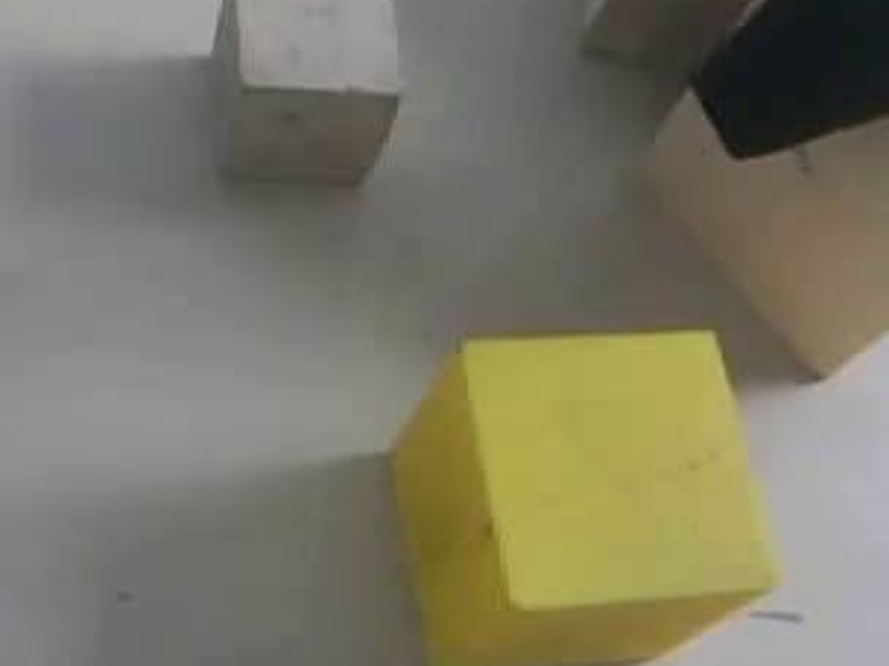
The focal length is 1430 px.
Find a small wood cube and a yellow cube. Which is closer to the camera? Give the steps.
Small wood cube: pixel (837, 235), depth: about 36.0 cm
Yellow cube: pixel (571, 471), depth: about 29.5 cm
Comparison: 29.5 < 36.0
Closer to the camera: yellow cube
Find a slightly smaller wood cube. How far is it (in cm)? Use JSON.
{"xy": [311, 83], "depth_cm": 34.4}
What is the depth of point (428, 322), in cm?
37.2
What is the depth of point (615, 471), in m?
0.297
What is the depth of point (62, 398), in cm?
34.4
